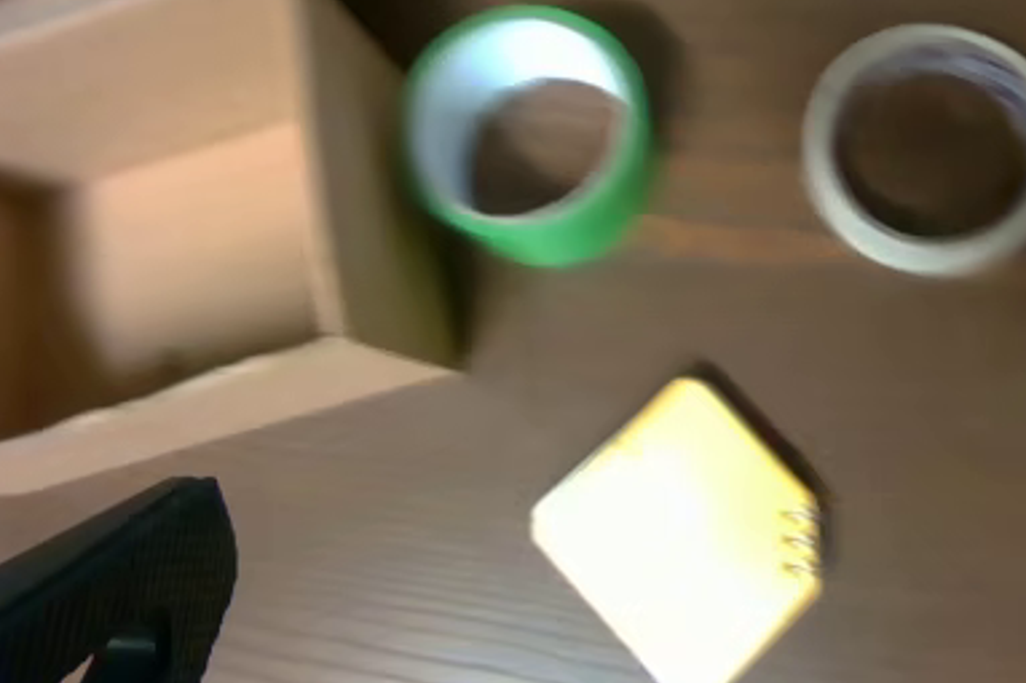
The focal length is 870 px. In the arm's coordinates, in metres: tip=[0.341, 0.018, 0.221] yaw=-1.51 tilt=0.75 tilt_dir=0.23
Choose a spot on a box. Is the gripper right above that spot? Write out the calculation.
Box: pixel (103, 210)
Where the gripper would land: (733, 510)
Error right in the image ≈ -0.276 m
Error up in the image ≈ 0.122 m
Image right, in the arm's axes = (cos(yaw), sin(yaw)) = (cos(-1.51), sin(-1.51)) = (0.061, -0.998)
Image up, in the arm's axes = (-sin(yaw), cos(yaw)) = (0.998, 0.061)
Move = error right × image right + error up × image up = -0.276 × (0.061, -0.998) + 0.122 × (0.998, 0.061) = (0.105, 0.283) m
New position = tip + move = (0.341, 0.018) + (0.105, 0.283) = (0.446, 0.301) m
Distance to move = √(0.105² + 0.283²) = 0.302 m
Lined up (within 0.02 m)? 0.302 ≥ 0.02, so no
